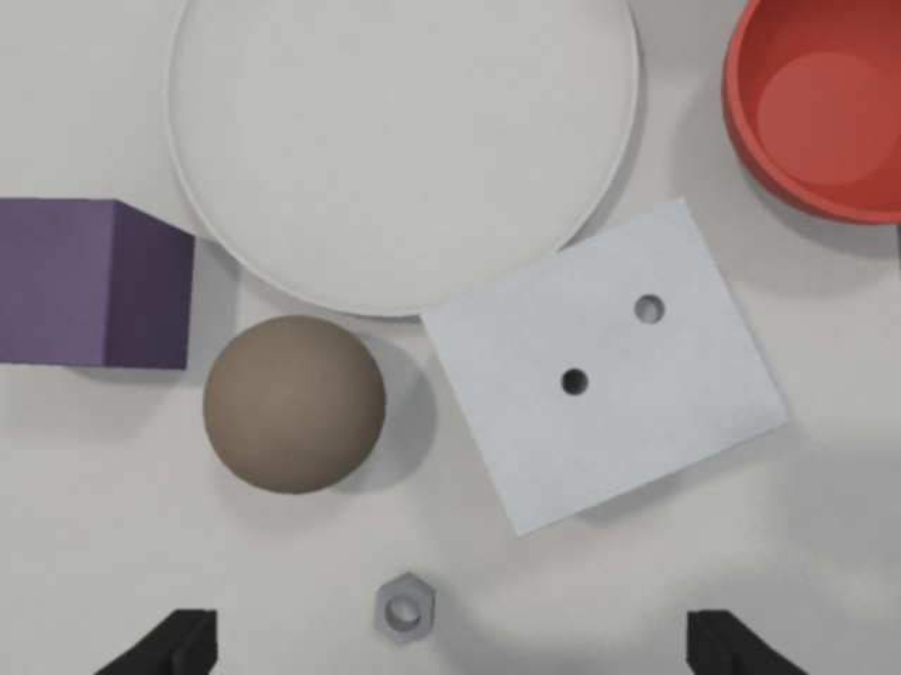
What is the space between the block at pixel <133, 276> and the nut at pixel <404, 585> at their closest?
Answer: 4.2 inches.
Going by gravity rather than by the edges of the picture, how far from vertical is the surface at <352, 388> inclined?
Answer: 37°.
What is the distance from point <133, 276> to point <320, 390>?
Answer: 3.0 inches.
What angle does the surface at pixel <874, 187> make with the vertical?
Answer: 47°.
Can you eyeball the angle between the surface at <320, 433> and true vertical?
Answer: 54°.
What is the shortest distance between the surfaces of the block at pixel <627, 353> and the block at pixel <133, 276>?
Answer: 3.7 inches.
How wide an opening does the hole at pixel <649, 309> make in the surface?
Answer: 0.3 inches.
